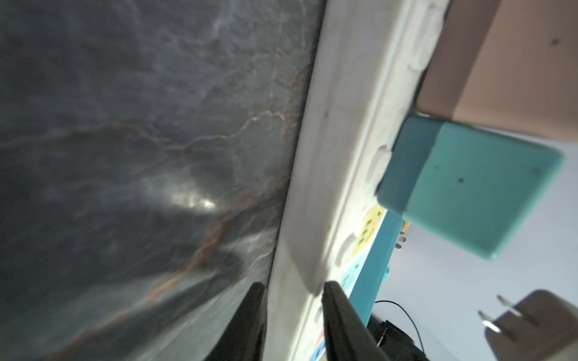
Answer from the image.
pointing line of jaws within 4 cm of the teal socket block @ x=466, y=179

no

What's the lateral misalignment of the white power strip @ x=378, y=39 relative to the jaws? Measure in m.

0.024 right

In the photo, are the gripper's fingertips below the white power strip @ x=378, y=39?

yes

